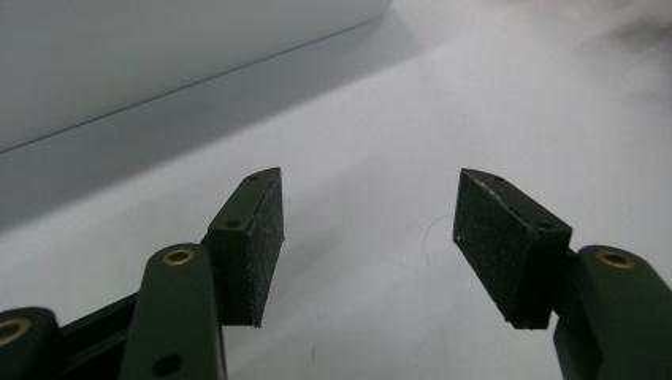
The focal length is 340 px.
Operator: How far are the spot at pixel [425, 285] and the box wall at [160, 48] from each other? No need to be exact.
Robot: ~140 millimeters
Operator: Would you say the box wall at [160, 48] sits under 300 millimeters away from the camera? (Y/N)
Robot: Y
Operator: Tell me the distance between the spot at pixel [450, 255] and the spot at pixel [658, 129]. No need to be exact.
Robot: Around 181 millimeters, point to point.
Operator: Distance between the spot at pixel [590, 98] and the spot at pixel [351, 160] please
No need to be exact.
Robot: Just about 169 millimeters.
